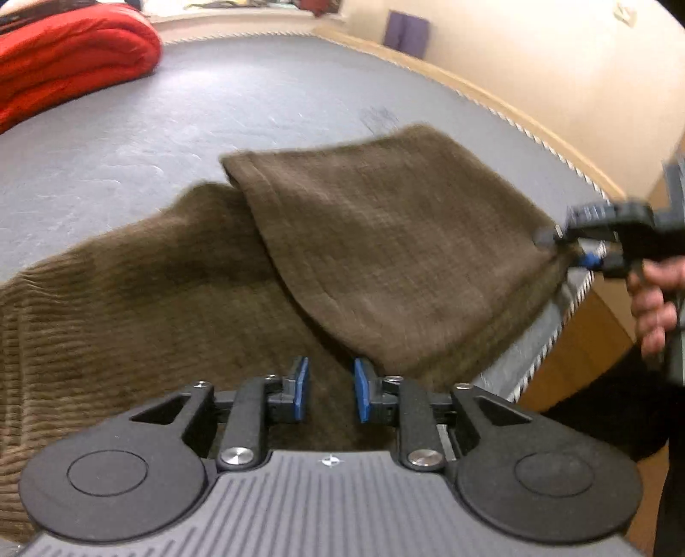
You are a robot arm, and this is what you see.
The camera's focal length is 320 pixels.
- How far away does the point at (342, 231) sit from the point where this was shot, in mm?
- Somewhere near 268 mm.
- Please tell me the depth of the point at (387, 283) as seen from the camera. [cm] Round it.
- Somewhere near 26 cm.
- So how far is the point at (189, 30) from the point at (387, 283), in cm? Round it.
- Approximately 143 cm.
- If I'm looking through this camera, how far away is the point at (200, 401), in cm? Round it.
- 8 cm, roughly.
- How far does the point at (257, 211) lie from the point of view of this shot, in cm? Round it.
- It's about 25 cm away.
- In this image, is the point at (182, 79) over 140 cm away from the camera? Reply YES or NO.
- NO.
